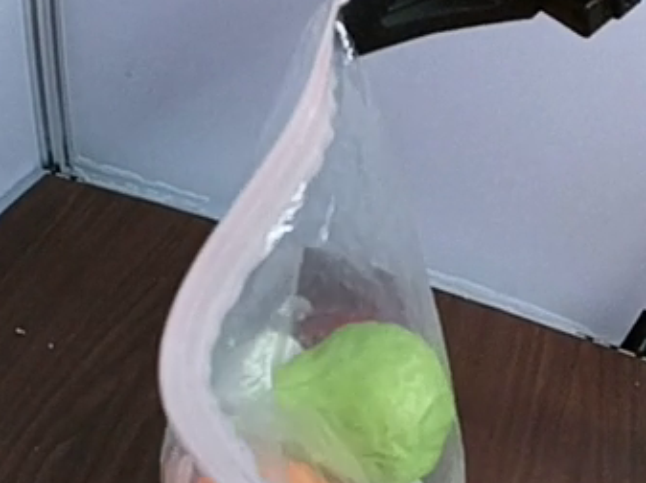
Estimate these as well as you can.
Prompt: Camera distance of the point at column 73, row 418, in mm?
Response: 454 mm

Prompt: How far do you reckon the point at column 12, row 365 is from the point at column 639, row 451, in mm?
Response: 542 mm

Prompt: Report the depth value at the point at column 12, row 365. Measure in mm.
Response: 484 mm

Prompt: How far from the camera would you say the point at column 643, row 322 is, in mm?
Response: 644 mm

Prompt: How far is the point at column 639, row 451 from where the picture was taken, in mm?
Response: 495 mm

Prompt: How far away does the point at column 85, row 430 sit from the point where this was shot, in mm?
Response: 446 mm

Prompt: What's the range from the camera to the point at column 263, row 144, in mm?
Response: 668 mm

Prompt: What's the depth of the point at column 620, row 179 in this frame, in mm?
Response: 568 mm

